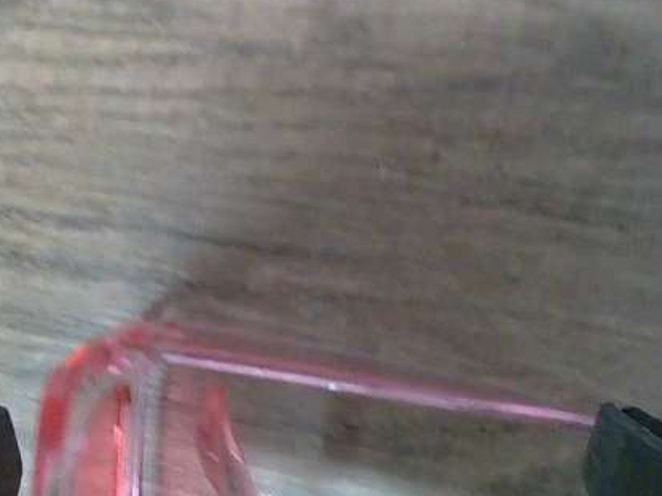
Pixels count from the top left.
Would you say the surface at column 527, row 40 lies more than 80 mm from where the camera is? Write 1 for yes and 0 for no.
1
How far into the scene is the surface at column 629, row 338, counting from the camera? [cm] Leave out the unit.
11.0
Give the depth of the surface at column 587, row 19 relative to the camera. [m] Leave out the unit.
0.108
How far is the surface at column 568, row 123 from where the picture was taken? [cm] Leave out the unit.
10.9
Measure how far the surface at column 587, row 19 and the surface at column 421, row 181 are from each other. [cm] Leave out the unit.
3.9
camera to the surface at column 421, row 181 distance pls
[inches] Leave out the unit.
4.5
